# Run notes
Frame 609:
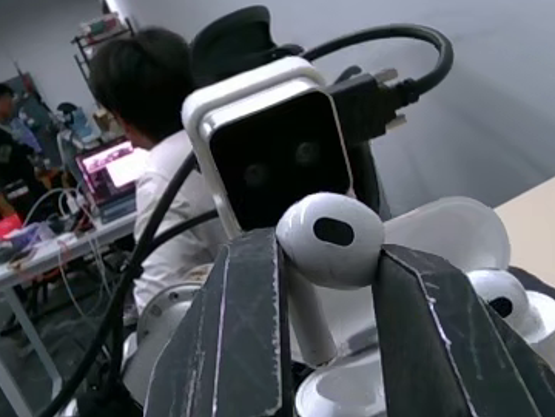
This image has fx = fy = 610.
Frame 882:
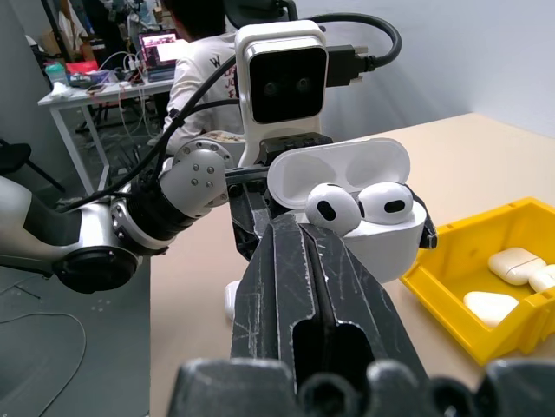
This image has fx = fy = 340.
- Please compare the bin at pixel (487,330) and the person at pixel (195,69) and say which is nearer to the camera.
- the bin
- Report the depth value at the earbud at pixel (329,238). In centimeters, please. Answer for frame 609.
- 9.7 centimetres
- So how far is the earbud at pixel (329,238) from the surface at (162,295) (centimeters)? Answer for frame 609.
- 17.9 centimetres
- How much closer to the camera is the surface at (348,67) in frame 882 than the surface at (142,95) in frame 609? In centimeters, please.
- 89.6 centimetres
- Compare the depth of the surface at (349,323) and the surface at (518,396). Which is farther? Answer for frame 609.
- the surface at (349,323)
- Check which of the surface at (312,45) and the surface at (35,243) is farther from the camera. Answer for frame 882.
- the surface at (35,243)
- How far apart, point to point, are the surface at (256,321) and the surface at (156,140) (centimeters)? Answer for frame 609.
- 109.2 centimetres
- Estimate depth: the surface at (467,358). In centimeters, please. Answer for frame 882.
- 29.4 centimetres
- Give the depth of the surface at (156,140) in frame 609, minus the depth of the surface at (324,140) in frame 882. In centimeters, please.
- 94.2 centimetres
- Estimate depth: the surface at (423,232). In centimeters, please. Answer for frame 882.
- 12.5 centimetres
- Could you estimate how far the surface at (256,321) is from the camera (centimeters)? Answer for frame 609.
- 6.8 centimetres
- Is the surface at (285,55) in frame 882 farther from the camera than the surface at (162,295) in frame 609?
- no
